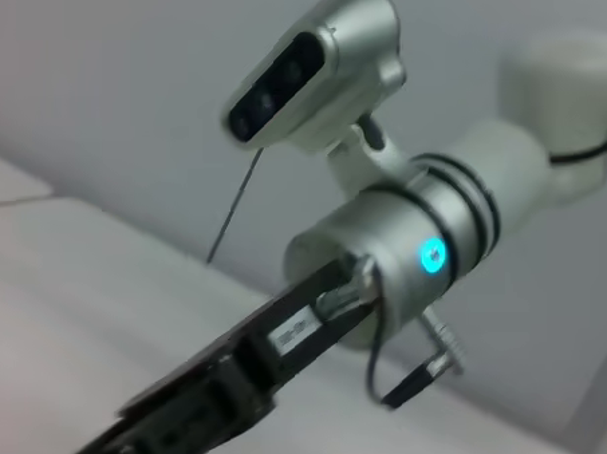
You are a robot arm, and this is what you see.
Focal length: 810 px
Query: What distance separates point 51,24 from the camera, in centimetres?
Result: Approximately 84.0 cm
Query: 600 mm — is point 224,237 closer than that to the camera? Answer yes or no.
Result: No
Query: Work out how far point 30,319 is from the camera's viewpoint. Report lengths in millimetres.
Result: Approximately 537 mm
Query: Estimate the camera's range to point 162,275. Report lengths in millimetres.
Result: Approximately 749 mm
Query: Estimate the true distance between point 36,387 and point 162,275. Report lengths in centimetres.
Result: Approximately 29.2 cm
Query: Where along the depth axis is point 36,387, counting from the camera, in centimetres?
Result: Approximately 46.2 cm
